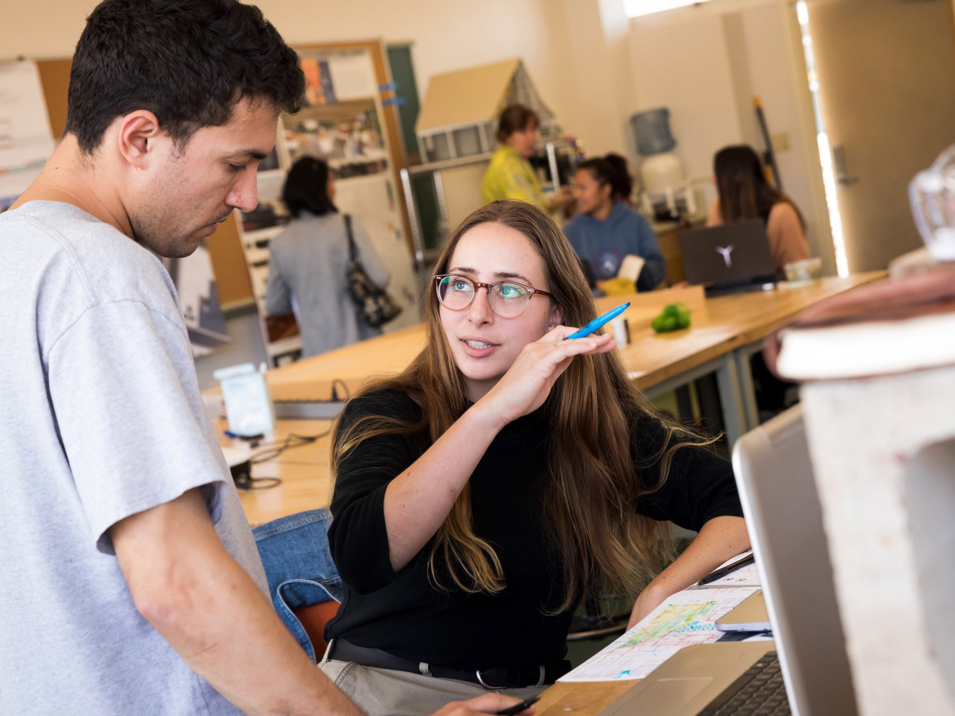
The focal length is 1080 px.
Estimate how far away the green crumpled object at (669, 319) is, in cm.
375.4
